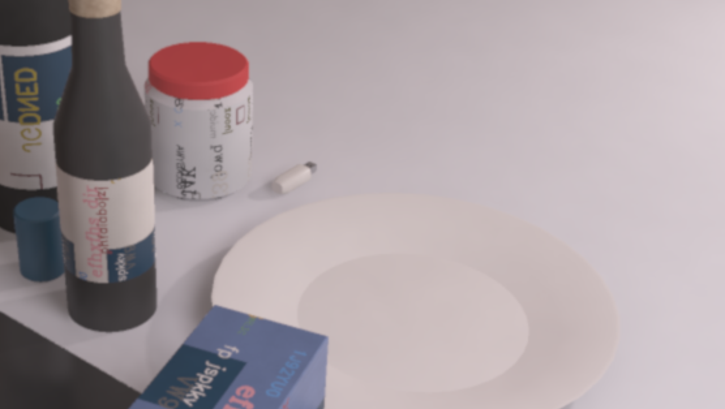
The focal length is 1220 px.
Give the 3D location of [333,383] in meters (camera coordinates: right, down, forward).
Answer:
(-0.018, 0.110, 0.750)

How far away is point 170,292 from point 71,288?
75 mm

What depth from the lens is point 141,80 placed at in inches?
43.93

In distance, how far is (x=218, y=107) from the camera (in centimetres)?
89.8

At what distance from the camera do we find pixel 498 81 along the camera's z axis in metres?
1.159

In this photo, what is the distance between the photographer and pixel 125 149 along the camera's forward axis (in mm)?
730

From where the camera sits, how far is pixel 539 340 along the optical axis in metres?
0.807

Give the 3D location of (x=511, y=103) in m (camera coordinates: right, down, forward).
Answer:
(0.135, -0.092, 1.121)

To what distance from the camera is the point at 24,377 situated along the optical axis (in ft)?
2.419

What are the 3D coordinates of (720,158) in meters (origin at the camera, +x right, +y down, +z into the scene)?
(0.304, -0.039, 1.055)

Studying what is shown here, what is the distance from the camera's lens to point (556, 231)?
36.89 inches

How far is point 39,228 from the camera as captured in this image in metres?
0.813

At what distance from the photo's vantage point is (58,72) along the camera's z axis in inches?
32.64
